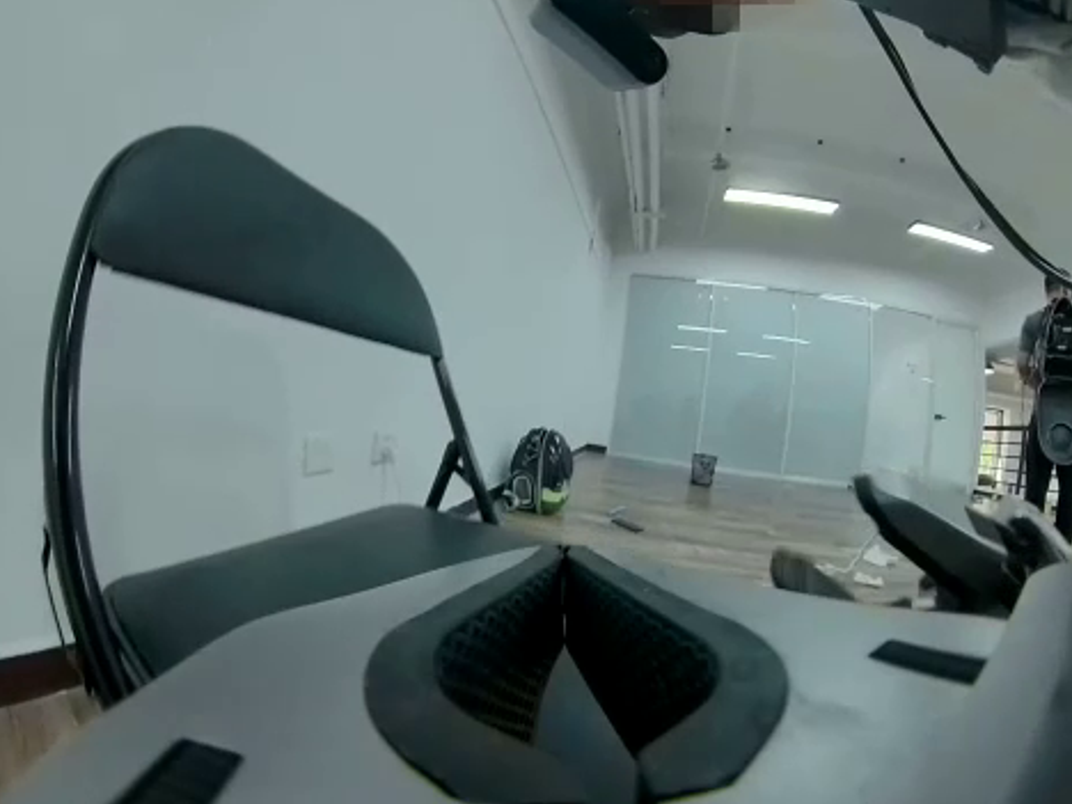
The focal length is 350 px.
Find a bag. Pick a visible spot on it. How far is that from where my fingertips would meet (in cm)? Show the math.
Where the fingertips would meet: at (581, 543), depth ≈ 11.0 cm
Bag: at (544, 470), depth ≈ 154.2 cm
Ahead = object depth - fingertip depth = 154.2 - 11.0 = 143.2 cm
Right of the fingertips ≈ -6.9 cm
Down from the fingertips ≈ 33.9 cm
Straight-line distance = √(ahead² + right² + down²) = √(143.2² + (-6.9)² + 33.9²) = 147.3 cm
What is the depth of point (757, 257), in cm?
354.9
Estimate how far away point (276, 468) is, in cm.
56.5
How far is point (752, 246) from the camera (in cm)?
356.4
